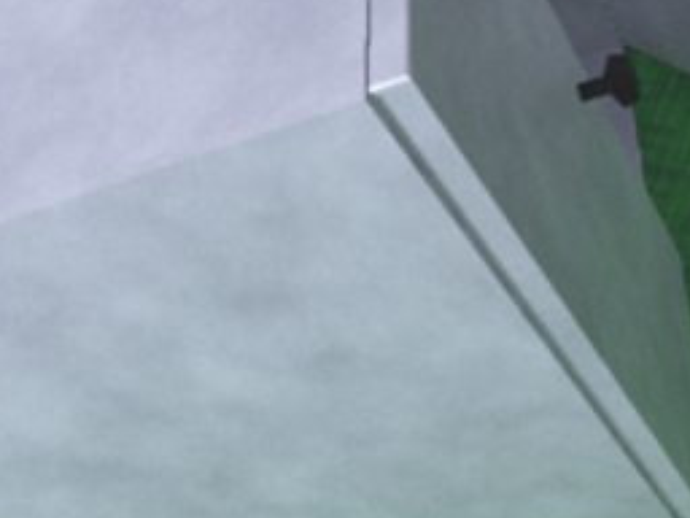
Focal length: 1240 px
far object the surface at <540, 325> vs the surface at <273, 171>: The surface at <540, 325>
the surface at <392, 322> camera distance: 0.471 meters
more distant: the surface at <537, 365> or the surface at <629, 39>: The surface at <629, 39>
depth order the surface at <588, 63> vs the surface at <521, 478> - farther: The surface at <588, 63>
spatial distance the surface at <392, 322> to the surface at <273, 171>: 0.096 meters
